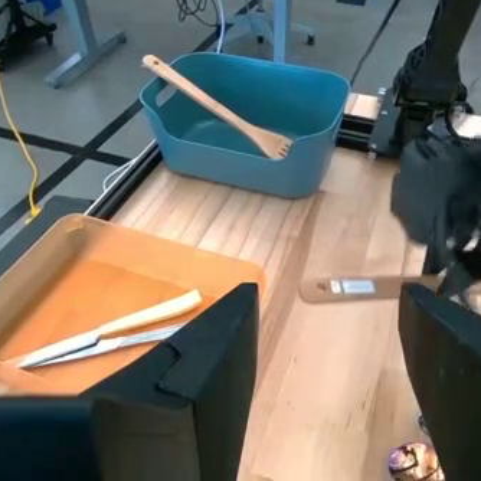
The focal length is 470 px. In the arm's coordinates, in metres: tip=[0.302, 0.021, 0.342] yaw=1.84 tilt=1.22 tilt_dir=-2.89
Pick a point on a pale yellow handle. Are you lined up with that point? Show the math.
Pale yellow handle: at (174, 307)
Spot straight below the gripper: below the picture
Gap right in the picture ≈ -0.119 m
Gap up in the picture ≈ 0.261 m
Picture right, in the arm's axes = (cos(yaw), sin(yaw)) = (cos(1.84), sin(1.84)) = (-0.266, 0.964)
Picture up, in the arm's axes = (-sin(yaw), cos(yaw)) = (-0.964, -0.266)
Move = gap right × picture right + gap up × picture up = -0.119 × (-0.266, 0.964) + 0.261 × (-0.964, -0.266) = (-0.220, -0.184) m
Target = tip + move = (0.302, 0.021) + (-0.220, -0.184) = (0.082, -0.163) m
Distance to move = √((-0.220)² + (-0.184)²) = 0.287 m
Lined up (within 0.02 m)? 0.287 ≥ 0.02, so no
